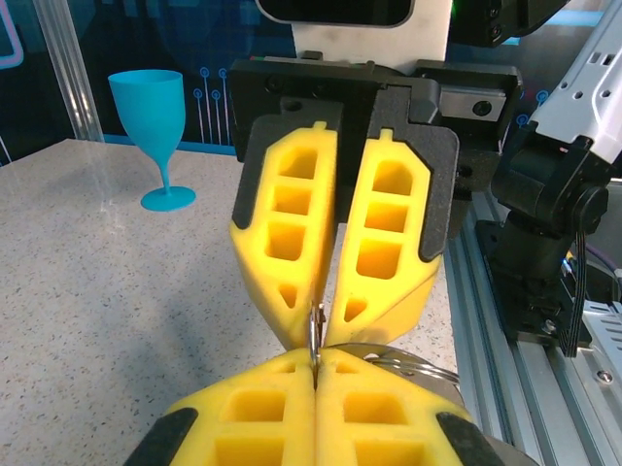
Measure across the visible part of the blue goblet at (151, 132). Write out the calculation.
Actual span ≈ 18.1 cm
Opposite edges: (144, 70), (160, 210)
Span in pixels = √((160 - 144)² + (210 - 70)²) = 141 px
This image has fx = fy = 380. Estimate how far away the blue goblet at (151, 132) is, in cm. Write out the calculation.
Depth = focal length × actual span / span in pixels = 380 × 18.1 / 141 = 48.8 cm
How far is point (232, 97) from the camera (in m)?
0.131
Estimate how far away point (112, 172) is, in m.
0.617
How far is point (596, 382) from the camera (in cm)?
29.4
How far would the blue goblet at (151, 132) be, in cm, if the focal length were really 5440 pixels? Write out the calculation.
Depth = focal length × actual span / span in pixels = 5440 × 18.1 / 141 = 698.3 cm
